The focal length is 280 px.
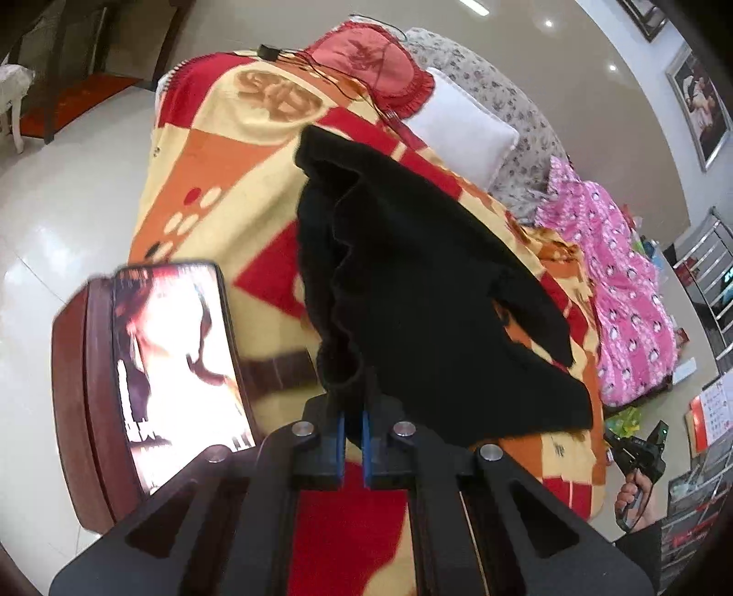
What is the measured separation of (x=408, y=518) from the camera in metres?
0.145

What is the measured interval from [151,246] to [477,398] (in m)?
0.415

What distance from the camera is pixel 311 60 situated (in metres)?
0.599

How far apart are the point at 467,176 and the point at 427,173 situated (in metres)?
0.519

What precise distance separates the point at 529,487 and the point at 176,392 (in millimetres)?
150

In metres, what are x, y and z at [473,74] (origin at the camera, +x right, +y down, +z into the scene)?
(0.425, -0.787, 0.684)

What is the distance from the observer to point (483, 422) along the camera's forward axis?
0.219m

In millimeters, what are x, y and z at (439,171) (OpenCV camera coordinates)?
(127, -186, 367)

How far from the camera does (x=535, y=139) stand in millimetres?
774

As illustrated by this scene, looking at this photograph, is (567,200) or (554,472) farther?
(567,200)

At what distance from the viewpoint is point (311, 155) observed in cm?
18.8

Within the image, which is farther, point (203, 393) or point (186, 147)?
point (186, 147)

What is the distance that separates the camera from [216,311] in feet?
0.492

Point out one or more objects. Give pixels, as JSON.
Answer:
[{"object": "black knit pants", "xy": [426, 294]}]

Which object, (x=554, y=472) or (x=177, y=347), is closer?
(x=177, y=347)

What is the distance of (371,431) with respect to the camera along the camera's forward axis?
0.081 meters

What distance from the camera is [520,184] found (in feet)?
2.941

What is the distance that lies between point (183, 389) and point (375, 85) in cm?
86.6
